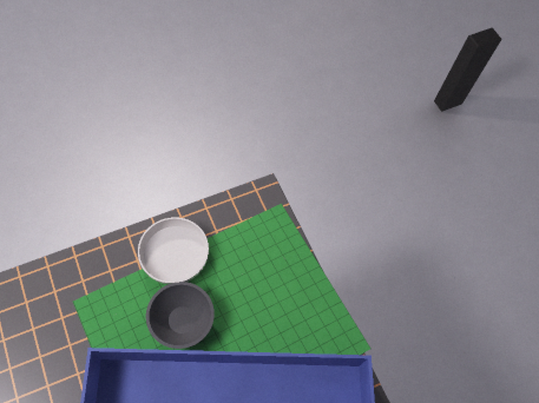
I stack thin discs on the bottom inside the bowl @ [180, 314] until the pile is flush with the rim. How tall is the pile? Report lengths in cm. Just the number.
3

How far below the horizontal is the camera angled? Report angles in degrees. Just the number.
63

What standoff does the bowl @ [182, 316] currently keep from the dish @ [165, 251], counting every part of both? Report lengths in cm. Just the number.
1

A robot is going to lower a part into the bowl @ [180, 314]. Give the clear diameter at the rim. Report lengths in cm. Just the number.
10

